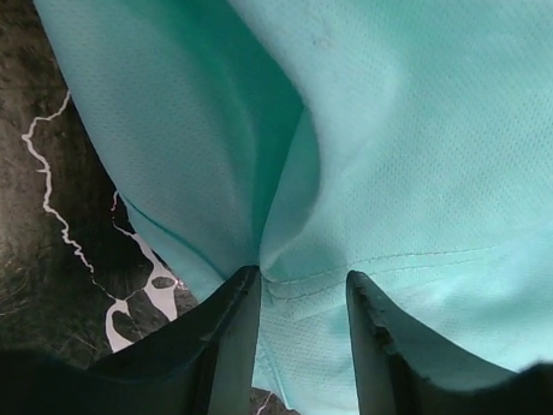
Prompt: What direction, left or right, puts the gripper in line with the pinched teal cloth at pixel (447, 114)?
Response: right

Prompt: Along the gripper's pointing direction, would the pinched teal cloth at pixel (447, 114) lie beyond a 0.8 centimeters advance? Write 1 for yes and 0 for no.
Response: 1

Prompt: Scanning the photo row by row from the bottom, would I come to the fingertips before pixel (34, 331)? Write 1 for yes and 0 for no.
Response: 0

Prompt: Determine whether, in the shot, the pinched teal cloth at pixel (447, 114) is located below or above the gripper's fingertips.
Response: above

